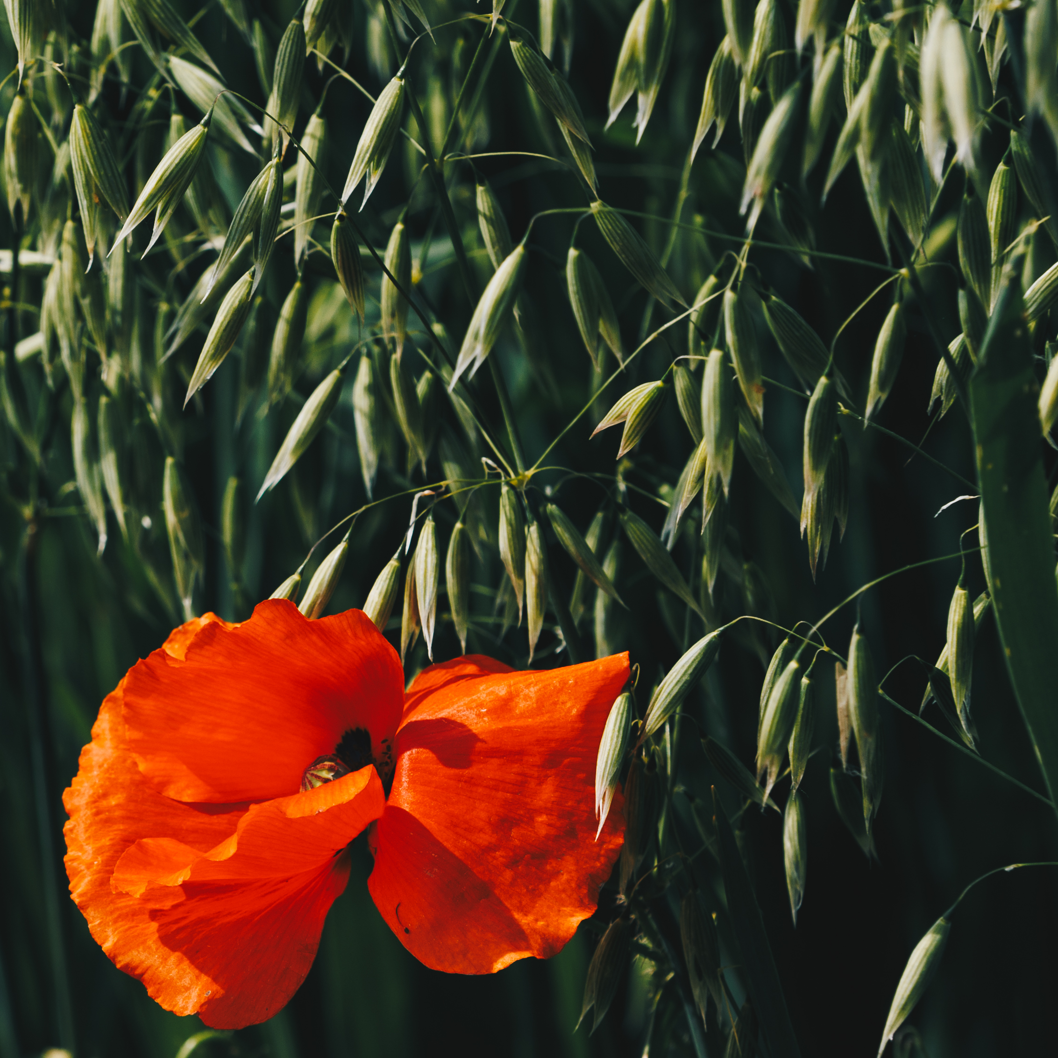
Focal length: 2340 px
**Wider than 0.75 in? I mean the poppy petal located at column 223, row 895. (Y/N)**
Y

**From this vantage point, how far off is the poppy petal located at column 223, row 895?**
Looks like 0.288 m.

